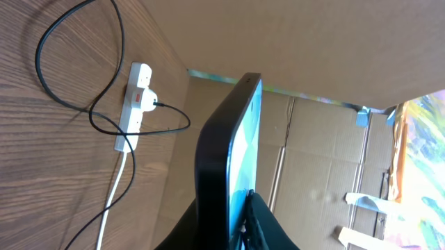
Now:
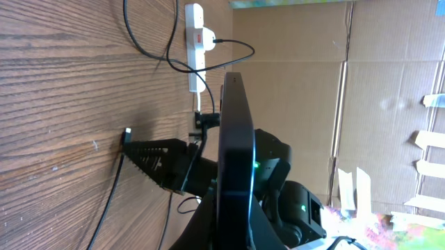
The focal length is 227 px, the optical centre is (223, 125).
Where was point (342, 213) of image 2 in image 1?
out of view
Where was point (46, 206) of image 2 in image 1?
out of view
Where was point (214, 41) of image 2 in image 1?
[155, 103]
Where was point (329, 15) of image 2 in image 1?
[274, 104]
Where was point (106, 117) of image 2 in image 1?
out of view
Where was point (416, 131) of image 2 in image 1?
[339, 226]
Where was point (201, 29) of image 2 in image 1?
[142, 89]
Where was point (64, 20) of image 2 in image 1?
out of view
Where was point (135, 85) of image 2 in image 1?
[29, 136]
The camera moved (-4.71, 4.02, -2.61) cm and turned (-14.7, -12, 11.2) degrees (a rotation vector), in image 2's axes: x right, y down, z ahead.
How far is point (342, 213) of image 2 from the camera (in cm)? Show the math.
In image 1: out of view, so can't triangulate
Depth ≈ 95.9 cm
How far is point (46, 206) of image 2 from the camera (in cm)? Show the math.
In image 1: out of view, so can't triangulate
Depth ≈ 24.4 cm
